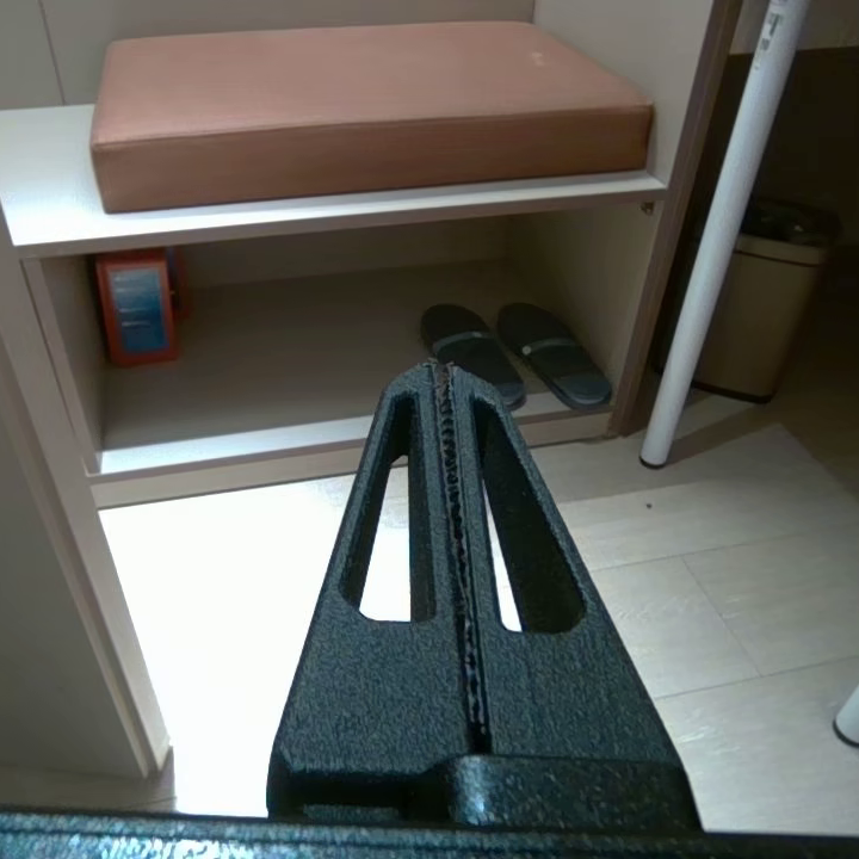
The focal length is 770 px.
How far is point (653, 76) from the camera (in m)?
0.991
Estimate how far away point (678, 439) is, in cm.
126.9
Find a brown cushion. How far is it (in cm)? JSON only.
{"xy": [267, 115], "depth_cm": 92.7}
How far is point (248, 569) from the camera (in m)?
1.052
